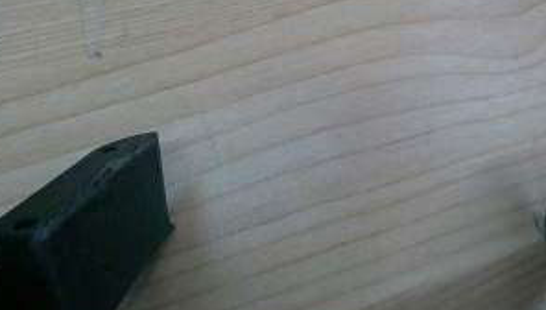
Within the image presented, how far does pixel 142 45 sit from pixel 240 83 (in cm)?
3.4

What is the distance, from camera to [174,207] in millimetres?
105

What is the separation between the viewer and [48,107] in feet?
0.394

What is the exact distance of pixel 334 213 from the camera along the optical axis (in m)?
0.100

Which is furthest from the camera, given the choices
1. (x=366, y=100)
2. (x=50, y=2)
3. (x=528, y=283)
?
(x=50, y=2)

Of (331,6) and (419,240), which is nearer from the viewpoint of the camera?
(419,240)

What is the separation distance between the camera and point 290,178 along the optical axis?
0.342 ft

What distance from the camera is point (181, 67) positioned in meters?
0.121

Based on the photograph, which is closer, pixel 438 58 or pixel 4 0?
pixel 438 58

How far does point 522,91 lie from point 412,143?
0.122 ft

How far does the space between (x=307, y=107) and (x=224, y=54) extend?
0.031 meters

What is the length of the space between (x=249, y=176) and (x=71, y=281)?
0.164 ft

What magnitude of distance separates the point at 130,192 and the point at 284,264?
0.130 ft

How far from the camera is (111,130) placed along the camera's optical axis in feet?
0.378

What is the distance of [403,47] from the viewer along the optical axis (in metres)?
0.116

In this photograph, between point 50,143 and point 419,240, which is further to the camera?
point 50,143

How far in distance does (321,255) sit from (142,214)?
41 millimetres

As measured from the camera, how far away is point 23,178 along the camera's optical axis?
0.112 metres

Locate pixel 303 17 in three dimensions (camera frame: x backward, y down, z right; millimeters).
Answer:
(-124, -43, 10)

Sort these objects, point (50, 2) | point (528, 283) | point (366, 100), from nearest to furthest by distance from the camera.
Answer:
1. point (528, 283)
2. point (366, 100)
3. point (50, 2)

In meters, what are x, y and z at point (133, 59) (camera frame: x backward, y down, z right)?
(-0.124, -0.028, -0.041)

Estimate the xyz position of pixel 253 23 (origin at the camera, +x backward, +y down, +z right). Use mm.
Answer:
(-125, -41, -6)

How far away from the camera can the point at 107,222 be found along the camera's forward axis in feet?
0.236
